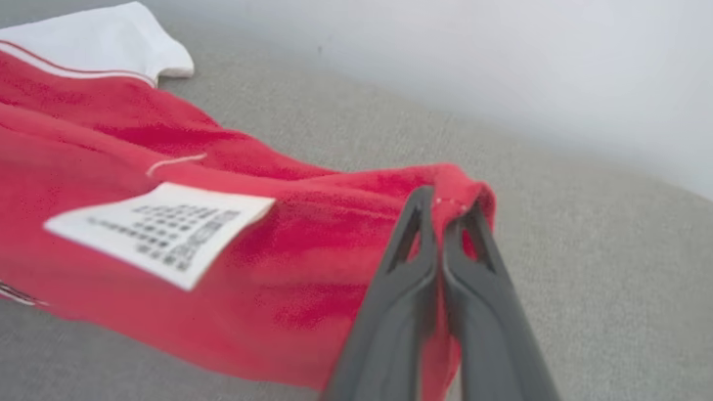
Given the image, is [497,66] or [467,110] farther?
[467,110]

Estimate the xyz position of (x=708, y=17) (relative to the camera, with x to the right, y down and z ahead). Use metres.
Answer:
(0.338, -0.180, 0.396)

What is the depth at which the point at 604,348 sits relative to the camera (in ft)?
1.00

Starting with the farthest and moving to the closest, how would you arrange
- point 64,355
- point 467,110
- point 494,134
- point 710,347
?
point 467,110 → point 494,134 → point 710,347 → point 64,355

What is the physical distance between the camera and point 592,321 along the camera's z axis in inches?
12.40

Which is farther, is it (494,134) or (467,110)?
(467,110)

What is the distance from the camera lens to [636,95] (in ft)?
1.58

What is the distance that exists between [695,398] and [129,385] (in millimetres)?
351

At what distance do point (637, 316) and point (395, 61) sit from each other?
1.280ft

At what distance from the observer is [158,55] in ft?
1.33

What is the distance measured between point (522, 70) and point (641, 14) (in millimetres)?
137

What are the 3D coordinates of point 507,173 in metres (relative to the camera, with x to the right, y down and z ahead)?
(0.128, -0.023, 0.393)

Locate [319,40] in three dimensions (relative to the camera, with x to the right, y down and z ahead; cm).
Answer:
(-4.3, -19.3, 59.0)

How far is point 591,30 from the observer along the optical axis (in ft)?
1.48

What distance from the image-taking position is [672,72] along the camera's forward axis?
0.45 metres

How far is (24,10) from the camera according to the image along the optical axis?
431mm

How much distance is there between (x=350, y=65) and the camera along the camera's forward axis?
0.60m

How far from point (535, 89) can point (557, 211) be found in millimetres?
209

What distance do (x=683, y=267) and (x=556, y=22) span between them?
0.28m

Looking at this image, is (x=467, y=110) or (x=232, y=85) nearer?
(x=232, y=85)

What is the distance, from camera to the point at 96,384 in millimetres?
267

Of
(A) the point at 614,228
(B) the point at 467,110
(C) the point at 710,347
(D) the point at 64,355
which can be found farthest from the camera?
(B) the point at 467,110

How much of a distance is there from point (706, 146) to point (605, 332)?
33.3 centimetres
